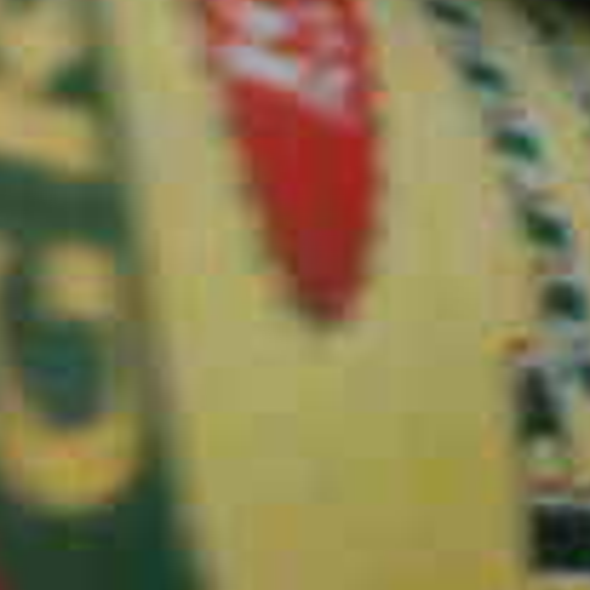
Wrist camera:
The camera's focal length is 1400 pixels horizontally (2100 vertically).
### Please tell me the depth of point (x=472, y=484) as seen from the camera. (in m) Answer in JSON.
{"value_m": 0.099}

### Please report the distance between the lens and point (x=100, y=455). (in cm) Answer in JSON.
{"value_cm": 8.0}

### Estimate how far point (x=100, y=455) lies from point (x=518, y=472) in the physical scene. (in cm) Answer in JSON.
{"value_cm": 3.5}

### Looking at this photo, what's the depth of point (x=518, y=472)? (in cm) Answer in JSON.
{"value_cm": 10.2}

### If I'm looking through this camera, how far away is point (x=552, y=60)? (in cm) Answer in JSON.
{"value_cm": 12.0}

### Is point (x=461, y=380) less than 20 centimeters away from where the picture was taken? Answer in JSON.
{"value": true}

